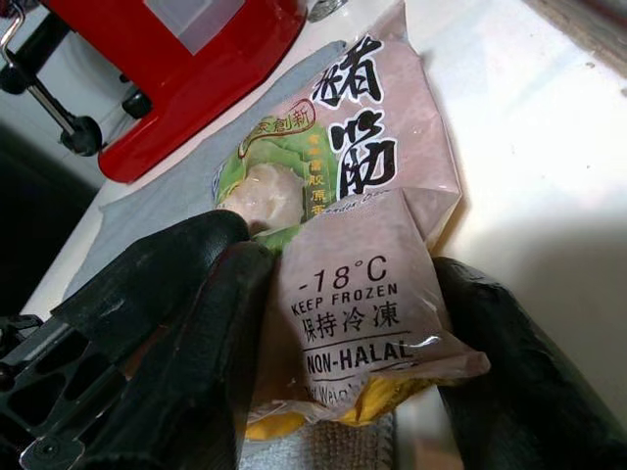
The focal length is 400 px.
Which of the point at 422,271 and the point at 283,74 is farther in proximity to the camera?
the point at 283,74

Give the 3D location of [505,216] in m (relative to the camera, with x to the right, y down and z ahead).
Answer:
(0.052, -0.004, 0.107)

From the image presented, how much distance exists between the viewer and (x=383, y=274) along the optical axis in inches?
3.15

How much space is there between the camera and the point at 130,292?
0.341ft

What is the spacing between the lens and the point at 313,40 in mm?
319

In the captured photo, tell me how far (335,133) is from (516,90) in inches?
2.51

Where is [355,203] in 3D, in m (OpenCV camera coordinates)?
(0.012, -0.008, 0.111)

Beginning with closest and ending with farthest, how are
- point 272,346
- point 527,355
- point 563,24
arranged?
point 527,355 < point 272,346 < point 563,24

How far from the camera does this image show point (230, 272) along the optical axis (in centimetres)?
8.2

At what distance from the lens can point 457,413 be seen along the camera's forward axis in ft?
0.251

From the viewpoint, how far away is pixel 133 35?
12.35 inches

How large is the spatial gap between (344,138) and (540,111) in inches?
2.51

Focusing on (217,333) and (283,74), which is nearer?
(217,333)

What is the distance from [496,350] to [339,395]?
0.097 feet

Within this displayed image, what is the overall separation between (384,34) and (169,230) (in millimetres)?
108

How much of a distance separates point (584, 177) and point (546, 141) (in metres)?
0.019

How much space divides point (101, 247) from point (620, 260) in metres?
0.350

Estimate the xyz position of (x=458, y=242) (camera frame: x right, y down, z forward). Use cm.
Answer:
(4.0, 0.3, 10.9)

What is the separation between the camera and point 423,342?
6.9cm

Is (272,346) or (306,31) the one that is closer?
(272,346)

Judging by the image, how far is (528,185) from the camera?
10.9 cm

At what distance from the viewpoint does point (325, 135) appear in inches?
5.91

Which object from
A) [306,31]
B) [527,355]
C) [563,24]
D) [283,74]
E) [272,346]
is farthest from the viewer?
[306,31]
